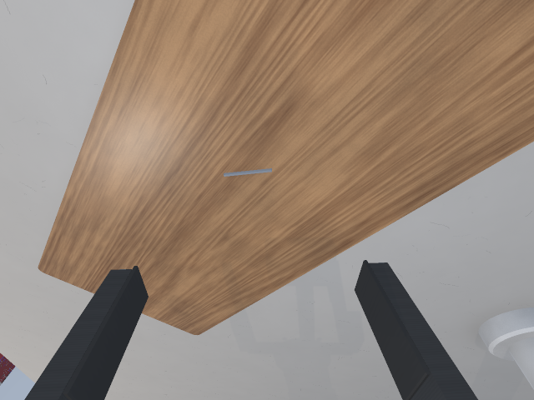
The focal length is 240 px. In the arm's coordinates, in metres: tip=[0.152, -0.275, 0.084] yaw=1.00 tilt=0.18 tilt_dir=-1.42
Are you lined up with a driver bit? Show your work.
Driver bit: pixel (248, 172)
Spot straight below the gripper: (271, 158)
Gap right in the picture ≈ -0.018 m
Gap up in the picture ≈ -0.013 m
Picture right, in the arm's axes = (cos(yaw), sin(yaw)) = (cos(1.00), sin(1.00)) = (0.540, 0.841)
Picture up, in the arm's axes = (-sin(yaw), cos(yaw)) = (-0.841, 0.540)
Move = gap right × picture right + gap up × picture up = -0.018 × (0.540, 0.841) + (-0.013) × (-0.841, 0.540) = (0.001, -0.022) m
Target = tip + move = (0.152, -0.275) + (0.001, -0.022) = (0.153, -0.297) m
Distance to move = √(0.001² + (-0.022)²) = 0.022 m
Lined up (within 0.02 m)? 0.022 ≥ 0.02, so no
